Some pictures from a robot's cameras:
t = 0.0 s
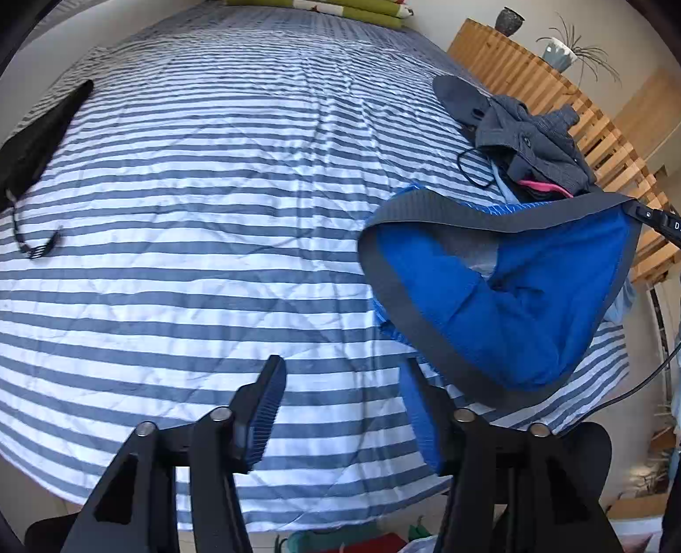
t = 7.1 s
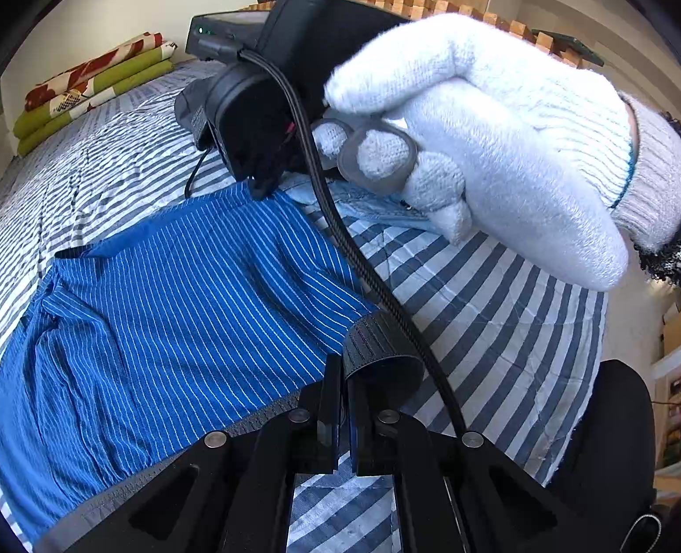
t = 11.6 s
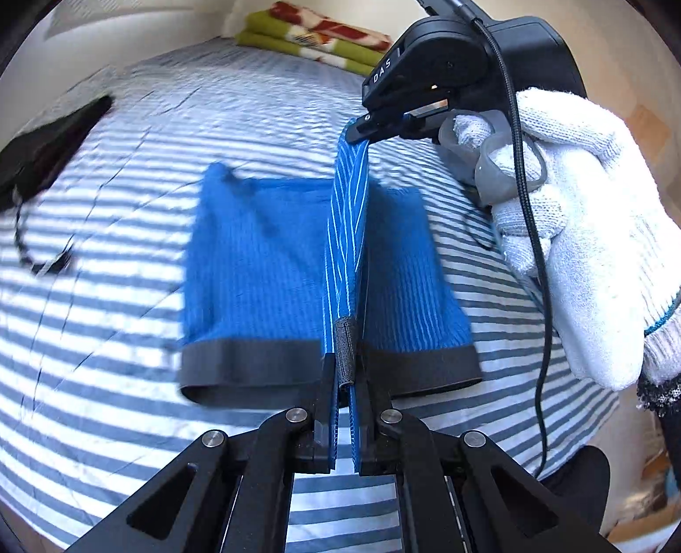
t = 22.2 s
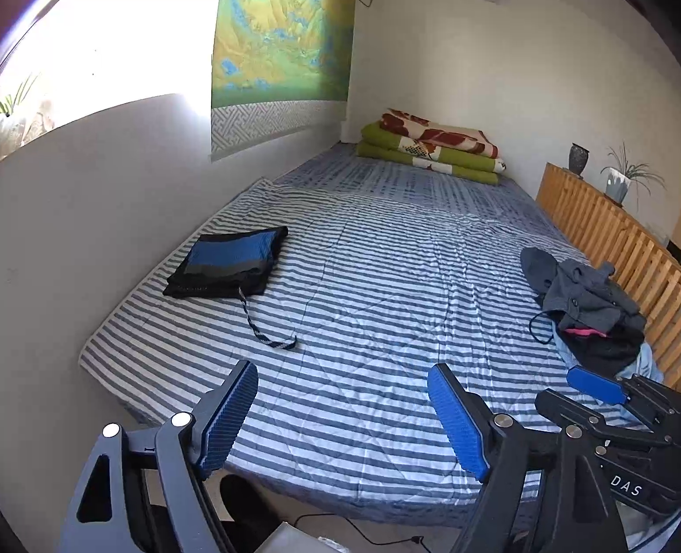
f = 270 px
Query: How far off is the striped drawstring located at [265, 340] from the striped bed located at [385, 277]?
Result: 29.8 cm
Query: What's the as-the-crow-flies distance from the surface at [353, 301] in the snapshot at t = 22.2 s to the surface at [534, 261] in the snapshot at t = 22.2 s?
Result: 54.8 cm
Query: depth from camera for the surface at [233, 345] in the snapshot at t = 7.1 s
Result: 11.9 cm
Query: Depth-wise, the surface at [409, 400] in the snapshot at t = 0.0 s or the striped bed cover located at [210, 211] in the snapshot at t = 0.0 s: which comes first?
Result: The surface at [409, 400] in the snapshot at t = 0.0 s
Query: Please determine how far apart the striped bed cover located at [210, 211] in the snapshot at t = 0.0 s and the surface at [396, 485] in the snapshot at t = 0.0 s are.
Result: 25.6 cm
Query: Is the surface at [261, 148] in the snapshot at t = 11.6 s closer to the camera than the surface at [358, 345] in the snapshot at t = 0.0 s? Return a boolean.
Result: False
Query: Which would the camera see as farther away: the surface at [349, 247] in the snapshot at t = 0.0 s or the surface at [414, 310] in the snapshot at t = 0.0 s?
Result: The surface at [349, 247] in the snapshot at t = 0.0 s
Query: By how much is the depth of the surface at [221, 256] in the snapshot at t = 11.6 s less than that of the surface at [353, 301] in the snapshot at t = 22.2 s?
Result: 33.4 cm
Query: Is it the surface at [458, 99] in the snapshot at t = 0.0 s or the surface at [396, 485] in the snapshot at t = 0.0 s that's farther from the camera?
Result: The surface at [458, 99] in the snapshot at t = 0.0 s
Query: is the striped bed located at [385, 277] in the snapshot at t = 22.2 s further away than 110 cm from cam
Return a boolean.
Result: False
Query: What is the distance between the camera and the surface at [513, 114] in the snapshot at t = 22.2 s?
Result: 149.6 cm
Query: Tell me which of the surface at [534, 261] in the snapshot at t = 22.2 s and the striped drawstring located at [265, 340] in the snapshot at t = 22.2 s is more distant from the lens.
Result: The surface at [534, 261] in the snapshot at t = 22.2 s
